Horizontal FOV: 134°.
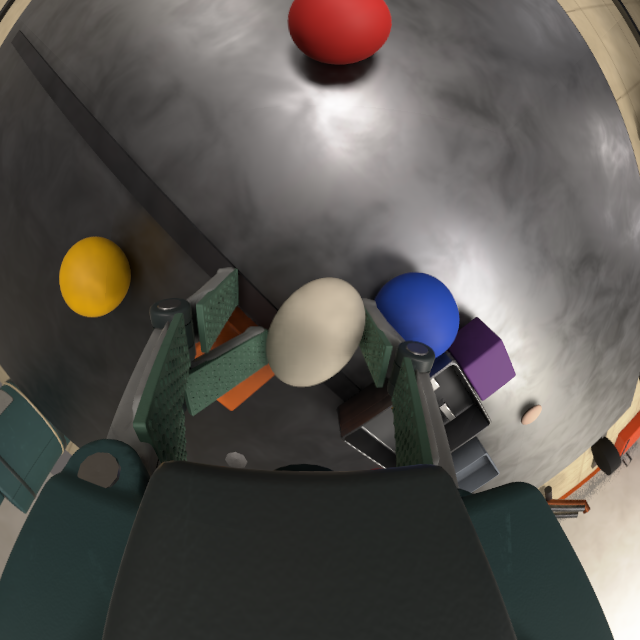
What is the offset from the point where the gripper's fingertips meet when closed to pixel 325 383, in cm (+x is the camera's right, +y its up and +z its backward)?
(2.0, -5.6, -7.6)

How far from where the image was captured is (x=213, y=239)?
19.3 cm

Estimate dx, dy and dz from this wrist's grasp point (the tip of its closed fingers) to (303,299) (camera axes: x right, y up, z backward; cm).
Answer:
(0.6, 1.5, 2.2)

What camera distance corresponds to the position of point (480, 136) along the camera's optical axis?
0.514 feet

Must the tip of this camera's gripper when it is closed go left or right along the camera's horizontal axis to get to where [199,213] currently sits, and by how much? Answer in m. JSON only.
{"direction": "left", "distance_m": 0.076}

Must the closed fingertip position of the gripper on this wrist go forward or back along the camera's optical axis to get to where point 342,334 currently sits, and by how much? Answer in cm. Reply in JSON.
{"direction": "back", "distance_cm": 2.9}

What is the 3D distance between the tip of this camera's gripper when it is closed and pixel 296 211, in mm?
82

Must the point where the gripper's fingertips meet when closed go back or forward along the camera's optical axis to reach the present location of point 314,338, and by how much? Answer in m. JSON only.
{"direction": "back", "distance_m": 0.029}

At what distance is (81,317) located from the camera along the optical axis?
218 millimetres

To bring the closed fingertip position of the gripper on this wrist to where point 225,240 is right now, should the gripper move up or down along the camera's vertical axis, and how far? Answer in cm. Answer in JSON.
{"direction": "up", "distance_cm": 6.4}

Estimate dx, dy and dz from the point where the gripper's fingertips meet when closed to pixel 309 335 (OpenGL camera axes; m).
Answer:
(0.010, -0.005, 0.029)

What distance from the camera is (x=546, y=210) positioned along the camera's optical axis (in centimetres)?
18.0

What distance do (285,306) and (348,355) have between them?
46 millimetres

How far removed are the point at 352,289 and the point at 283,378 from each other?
0.224 ft

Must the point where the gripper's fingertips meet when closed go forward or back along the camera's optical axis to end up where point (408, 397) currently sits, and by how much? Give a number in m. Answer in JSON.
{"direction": "back", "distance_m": 0.076}

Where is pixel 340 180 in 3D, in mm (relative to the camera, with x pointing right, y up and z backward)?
(15, 99, -177)

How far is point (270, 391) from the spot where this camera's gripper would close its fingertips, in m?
0.113

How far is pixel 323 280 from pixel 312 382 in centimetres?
6.0

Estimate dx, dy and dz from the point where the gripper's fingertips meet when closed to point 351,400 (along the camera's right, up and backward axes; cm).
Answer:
(4.5, -7.4, -7.8)

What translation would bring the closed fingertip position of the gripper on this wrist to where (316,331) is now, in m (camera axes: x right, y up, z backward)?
(0.013, -0.003, 0.030)
